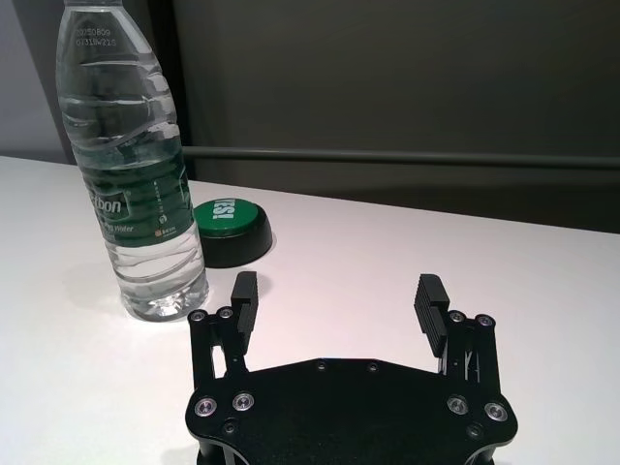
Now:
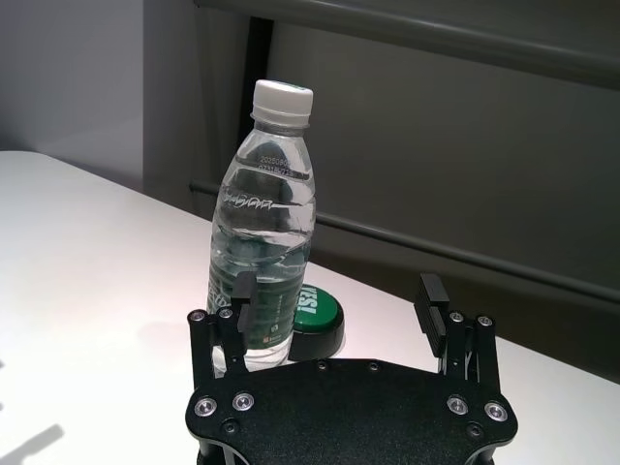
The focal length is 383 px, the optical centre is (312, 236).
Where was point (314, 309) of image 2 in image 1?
[231, 214]
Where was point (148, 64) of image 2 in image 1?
[24, 23]
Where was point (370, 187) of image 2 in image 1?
[308, 115]
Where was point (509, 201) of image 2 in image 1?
[445, 96]
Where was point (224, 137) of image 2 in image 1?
hidden
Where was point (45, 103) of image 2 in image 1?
out of view
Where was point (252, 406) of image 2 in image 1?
on the gripper
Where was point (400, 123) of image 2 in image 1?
[320, 41]
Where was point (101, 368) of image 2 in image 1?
[26, 312]
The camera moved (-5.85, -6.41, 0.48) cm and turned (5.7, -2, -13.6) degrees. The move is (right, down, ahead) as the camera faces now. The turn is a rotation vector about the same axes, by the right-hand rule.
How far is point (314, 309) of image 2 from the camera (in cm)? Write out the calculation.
In image 1: (231, 214)
Lens distortion: small
Without the rotation = (231, 214) rotated by (-5.7, 2, 13.6) degrees = (248, 235)
Shift in y = 235 - 309 = -74 px
Pixels from centre = 235 - 236 = -1 px
Depth = (focal length * move down - pixels from centre * move ahead) / shift = (383 * (-6.41) - (-1) * 0.48) / (-74) = (-2455.03 - (-0.48)) / (-74) = -2454.55 / (-74) = 33.2 cm
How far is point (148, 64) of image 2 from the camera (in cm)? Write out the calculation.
In image 1: (24, 23)
Lens distortion: small
Without the rotation = (24, 23) rotated by (-5.7, 2, 13.6) degrees = (108, 20)
Shift in y = 20 - 64 = -44 px
Pixels from centre = 20 - 236 = -216 px
Depth = (focal length * move down - pixels from centre * move ahead) / shift = (383 * (-6.41) - (-216) * 0.48) / (-44) = (-2455.03 - (-103.68)) / (-44) = -2351.35 / (-44) = 53.4 cm
